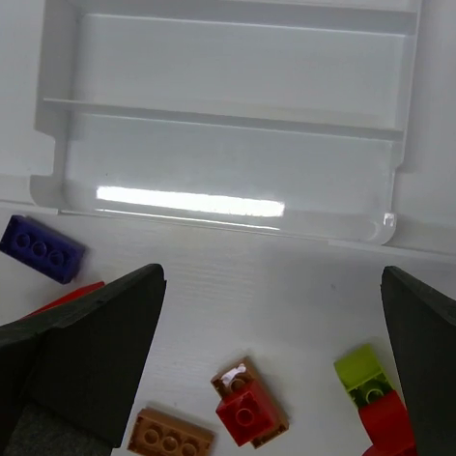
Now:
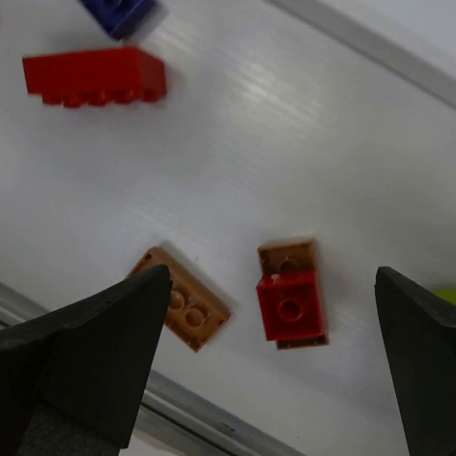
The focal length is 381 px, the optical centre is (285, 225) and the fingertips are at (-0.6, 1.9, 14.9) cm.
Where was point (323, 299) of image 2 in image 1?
[272, 396]
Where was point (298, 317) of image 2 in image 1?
[252, 420]
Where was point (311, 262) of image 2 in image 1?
[249, 375]
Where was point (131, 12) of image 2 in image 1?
[73, 261]
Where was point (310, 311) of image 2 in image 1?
[259, 412]
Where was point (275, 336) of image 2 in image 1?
[243, 440]
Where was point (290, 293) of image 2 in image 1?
[241, 404]
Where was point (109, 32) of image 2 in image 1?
[62, 280]
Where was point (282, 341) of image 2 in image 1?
[254, 441]
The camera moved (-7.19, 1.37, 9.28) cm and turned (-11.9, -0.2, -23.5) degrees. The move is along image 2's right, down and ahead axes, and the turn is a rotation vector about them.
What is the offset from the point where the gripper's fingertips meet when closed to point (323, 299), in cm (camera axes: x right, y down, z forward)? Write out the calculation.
In image 1: (272, 396)
Lens distortion: small
Corrected for the turn = (272, 396) rotated by (11.9, 0.2, 23.5) degrees = (227, 292)
Disparity in x = 227 - 323 = -96 px
Pixels from centre = 227 - 285 = -58 px
Depth = (focal length * move right - pixels from centre * move ahead) / disparity = (381 * (-7.19) - (-58) * 9.28) / (-96) = (-2739.39 - (-538.24)) / (-96) = -2201.15 / (-96) = 22.9 cm
Right of the camera = (x - centre x) * depth / focal length = (323 - 285) * 22.9 / 381 = 2.3 cm
Down from the camera = (y - centre y) * depth / focal length = (299 - 225) * 22.9 / 381 = 4.4 cm
From the fingertips = (right, down, depth) - fingertips = (2.3, 4.4, 22.9) - (-0.6, 1.9, 14.9) = (2.9, 2.5, 8.0) cm
Would the fingertips close on that exact spot? no
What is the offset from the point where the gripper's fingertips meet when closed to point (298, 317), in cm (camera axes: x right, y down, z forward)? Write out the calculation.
In image 1: (252, 420)
Lens distortion: small
Corrected for the turn = (252, 420) rotated by (11.9, 0.2, 23.5) degrees = (201, 304)
Disparity in x = 201 - 298 = -97 px
Pixels from centre = 201 - 285 = -84 px
Depth = (focal length * move right - pixels from centre * move ahead) / disparity = (381 * (-7.19) - (-84) * 9.28) / (-97) = (-2739.39 - (-779.52)) / (-97) = -1959.87 / (-97) = 20.2 cm
Right of the camera = (x - centre x) * depth / focal length = (298 - 285) * 20.2 / 381 = 0.7 cm
Down from the camera = (y - centre y) * depth / focal length = (317 - 225) * 20.2 / 381 = 4.9 cm
From the fingertips = (right, down, depth) - fingertips = (0.7, 4.9, 20.2) - (-0.6, 1.9, 14.9) = (1.3, 3.0, 5.3) cm
Would the fingertips close on that exact spot? no
